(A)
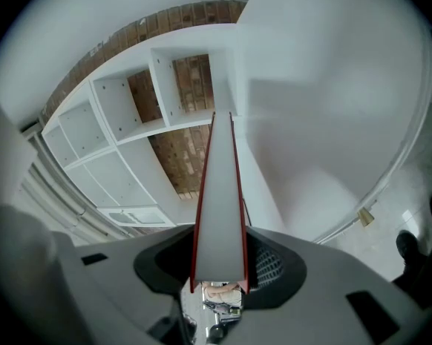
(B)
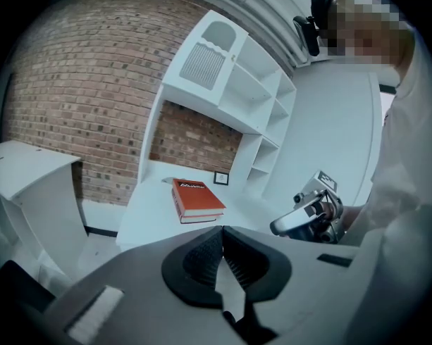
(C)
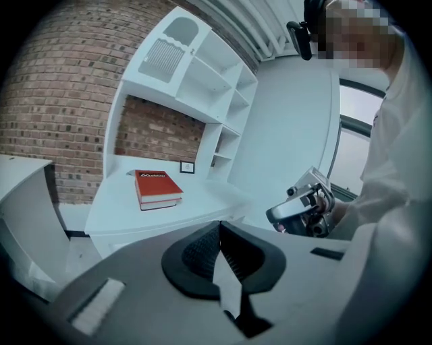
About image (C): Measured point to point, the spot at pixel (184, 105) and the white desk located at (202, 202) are 61.7 cm apart.
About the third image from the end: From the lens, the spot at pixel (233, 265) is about 7.4 cm away.
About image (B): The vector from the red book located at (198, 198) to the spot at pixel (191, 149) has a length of 55.1 cm.
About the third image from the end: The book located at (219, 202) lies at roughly 10.4 cm from the camera.
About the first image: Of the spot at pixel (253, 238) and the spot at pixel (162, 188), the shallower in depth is the spot at pixel (253, 238).
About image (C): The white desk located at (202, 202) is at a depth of 53.9 cm.
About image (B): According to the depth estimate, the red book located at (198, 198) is 41.3 cm from the camera.
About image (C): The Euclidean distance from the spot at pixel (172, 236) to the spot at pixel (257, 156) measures 124.7 cm.
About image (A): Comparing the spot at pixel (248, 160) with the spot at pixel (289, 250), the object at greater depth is the spot at pixel (248, 160).
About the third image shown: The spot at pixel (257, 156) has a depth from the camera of 118.1 cm.
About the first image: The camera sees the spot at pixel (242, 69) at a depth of 23.9 cm.
